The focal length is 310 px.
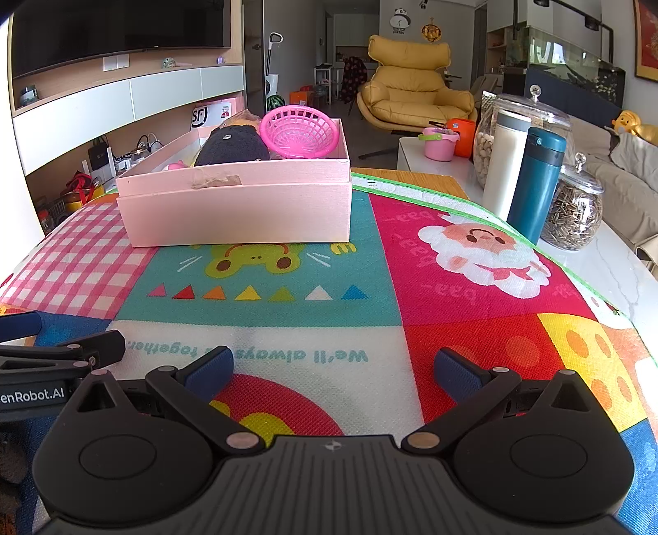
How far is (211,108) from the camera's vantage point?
1715 mm

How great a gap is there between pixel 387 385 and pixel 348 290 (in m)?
0.07

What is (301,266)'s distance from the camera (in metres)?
0.22

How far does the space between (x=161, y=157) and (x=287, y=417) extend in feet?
0.94

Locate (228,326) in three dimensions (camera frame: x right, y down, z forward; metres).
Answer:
(-0.062, 0.029, 0.172)

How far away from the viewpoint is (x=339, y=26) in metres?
4.38

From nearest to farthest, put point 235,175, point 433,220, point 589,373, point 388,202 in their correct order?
1. point 589,373
2. point 235,175
3. point 433,220
4. point 388,202

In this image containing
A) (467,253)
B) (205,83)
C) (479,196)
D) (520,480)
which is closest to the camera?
(520,480)

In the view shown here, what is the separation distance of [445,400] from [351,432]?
4.8cm

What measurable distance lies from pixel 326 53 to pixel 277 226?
6.14 m

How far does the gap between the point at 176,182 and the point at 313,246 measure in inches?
4.72

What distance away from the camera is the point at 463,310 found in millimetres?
181

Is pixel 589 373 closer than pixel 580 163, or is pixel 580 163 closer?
pixel 589 373

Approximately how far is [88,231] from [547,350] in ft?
1.42

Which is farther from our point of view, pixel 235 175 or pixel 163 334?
pixel 235 175

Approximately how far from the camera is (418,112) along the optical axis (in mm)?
1574

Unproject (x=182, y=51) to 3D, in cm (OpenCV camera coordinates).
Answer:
(-86.6, -129.3, 123.9)

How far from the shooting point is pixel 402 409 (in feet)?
0.42

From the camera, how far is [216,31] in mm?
1403

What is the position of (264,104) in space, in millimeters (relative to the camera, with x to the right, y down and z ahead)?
(-582, -1453, 2250)

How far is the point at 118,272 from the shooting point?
21.0 cm

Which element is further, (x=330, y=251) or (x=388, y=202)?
(x=388, y=202)

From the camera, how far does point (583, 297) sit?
210 mm
